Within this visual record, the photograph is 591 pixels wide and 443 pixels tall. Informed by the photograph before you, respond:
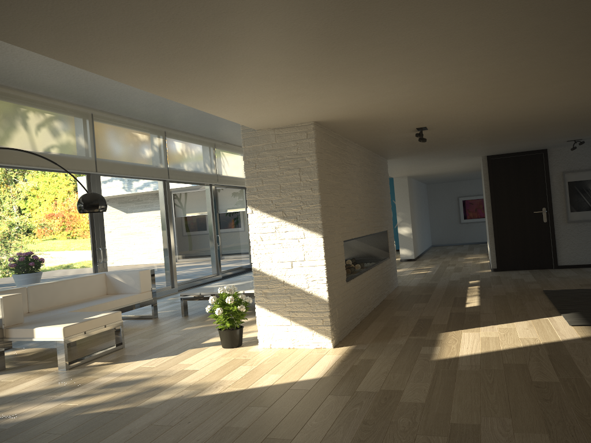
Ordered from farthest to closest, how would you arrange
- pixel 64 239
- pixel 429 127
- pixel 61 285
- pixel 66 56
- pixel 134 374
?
pixel 64 239 → pixel 61 285 → pixel 429 127 → pixel 134 374 → pixel 66 56

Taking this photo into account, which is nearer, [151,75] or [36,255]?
[151,75]

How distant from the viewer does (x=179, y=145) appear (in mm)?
9809

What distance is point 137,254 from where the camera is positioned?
27.7 ft

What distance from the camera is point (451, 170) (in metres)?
11.1

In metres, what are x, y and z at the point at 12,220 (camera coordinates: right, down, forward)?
(-3.46, 0.07, 6.25)

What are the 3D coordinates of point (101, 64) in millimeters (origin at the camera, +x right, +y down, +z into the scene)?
(-958, -741, 2526)

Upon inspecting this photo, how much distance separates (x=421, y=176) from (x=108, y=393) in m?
9.94

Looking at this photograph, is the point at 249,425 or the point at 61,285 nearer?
the point at 249,425

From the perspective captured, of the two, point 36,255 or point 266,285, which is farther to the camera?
point 36,255

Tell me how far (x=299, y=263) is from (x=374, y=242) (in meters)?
3.22

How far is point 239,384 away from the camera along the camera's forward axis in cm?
359

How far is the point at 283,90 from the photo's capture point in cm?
329

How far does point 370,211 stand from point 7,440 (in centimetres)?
446

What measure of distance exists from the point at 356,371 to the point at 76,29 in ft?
9.15

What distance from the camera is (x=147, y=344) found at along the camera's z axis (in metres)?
5.15

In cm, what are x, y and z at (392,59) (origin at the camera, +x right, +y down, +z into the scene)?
(54, -86, 283)

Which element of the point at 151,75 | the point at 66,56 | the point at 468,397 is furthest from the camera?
the point at 468,397

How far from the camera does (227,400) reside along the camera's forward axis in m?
3.27

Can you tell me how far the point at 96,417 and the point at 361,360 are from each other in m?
1.89

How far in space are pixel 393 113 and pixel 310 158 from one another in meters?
0.80

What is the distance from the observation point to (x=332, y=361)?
3971mm

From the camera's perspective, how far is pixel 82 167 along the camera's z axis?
24.1ft
